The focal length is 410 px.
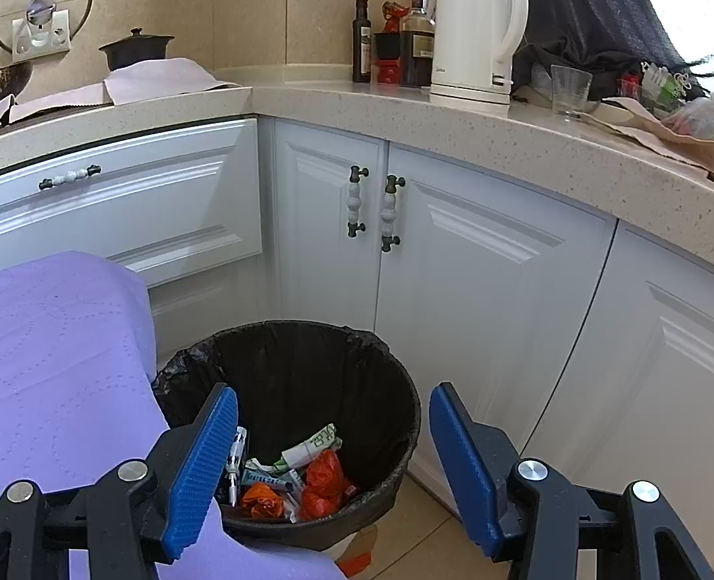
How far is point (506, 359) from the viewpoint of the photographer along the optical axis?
1.675ft

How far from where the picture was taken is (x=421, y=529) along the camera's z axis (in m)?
0.765

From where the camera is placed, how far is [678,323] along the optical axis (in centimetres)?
31.1

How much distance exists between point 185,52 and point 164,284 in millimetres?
828

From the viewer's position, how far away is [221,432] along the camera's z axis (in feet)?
0.320

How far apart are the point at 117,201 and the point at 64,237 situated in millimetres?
123

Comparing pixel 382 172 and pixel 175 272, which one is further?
pixel 175 272

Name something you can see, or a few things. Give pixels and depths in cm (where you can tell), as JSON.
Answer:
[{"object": "purple-covered table", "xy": [3, 380], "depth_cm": 24.5}, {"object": "white kettle", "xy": [475, 37], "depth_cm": 56.4}, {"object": "black lined trash bin", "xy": [386, 392], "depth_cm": 42.7}, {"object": "glass", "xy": [570, 89]}, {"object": "rolled green-and-white packet", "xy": [313, 446], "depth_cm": 46.3}]

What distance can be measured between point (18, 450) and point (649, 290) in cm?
55.8

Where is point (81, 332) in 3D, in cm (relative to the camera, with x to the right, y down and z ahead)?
(-25.2, 4.0, 31.0)

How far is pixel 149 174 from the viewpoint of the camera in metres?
0.659

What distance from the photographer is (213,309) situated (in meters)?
0.947

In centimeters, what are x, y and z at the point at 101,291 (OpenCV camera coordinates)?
(-27.4, 0.2, 37.6)

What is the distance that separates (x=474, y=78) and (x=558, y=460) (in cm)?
60.4

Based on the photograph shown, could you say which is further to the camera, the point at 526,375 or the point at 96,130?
the point at 96,130

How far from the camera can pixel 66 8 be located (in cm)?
71.6

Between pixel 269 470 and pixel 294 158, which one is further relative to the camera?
pixel 294 158

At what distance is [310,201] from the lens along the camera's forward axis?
0.755m
